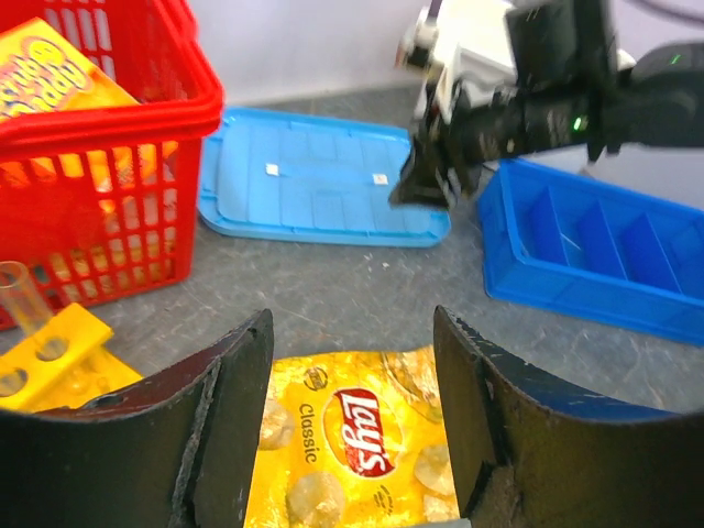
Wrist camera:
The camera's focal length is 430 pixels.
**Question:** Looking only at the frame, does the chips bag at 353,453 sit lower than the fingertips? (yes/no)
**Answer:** Yes.

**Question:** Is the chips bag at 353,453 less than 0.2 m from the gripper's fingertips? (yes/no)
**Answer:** No.

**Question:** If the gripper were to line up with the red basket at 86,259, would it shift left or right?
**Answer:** It's left for the red basket at 86,259.

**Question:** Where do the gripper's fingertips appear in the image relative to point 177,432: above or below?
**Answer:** The gripper's fingertips appear above point 177,432 in the image.

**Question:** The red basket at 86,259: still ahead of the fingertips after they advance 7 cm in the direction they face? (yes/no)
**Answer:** Yes.

